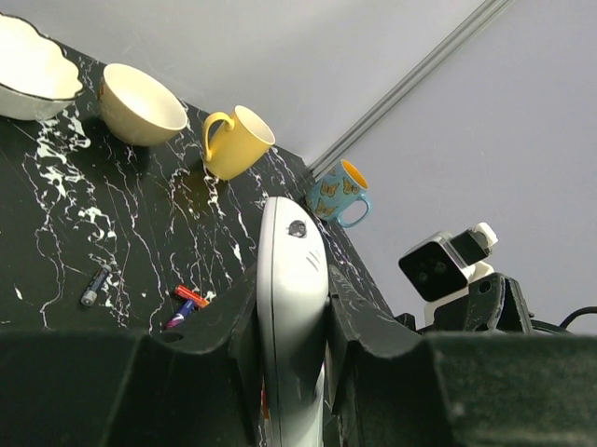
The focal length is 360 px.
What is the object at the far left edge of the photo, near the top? A white bowl
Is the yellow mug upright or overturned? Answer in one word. Upright
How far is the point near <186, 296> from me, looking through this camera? ~0.383 metres
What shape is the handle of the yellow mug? The handle is a curved loop.
